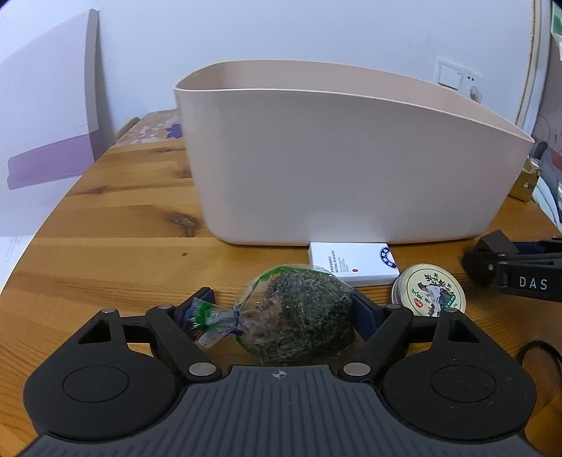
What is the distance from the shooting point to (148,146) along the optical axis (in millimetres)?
353

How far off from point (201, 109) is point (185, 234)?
0.391 feet

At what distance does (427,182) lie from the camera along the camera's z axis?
0.149m

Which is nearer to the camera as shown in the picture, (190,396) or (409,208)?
(190,396)

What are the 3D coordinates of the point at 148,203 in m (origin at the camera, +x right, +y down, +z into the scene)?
(-0.135, -0.028, 0.243)

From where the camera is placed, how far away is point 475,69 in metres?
0.453

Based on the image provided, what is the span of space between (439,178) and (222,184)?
0.139 metres

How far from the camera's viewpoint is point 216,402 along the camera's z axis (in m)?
0.048

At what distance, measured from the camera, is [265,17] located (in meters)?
0.400

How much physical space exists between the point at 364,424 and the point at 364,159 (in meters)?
0.128

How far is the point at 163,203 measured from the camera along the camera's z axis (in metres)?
0.243

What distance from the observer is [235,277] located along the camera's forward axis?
179mm

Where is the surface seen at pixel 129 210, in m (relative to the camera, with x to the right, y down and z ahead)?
(-0.153, -0.021, 0.234)

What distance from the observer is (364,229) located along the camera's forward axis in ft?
0.583

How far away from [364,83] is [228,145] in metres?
0.244

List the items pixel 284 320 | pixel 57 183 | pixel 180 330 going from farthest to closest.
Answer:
pixel 57 183
pixel 284 320
pixel 180 330

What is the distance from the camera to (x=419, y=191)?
0.506 feet

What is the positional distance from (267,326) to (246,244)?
0.089 m

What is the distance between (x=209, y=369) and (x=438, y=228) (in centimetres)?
19.7

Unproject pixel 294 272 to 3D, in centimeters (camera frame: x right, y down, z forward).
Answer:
(0.7, 2.2, 13.3)

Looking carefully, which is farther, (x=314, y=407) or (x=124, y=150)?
(x=124, y=150)

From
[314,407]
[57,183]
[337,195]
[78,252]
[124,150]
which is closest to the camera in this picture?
[314,407]

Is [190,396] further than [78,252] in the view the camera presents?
No
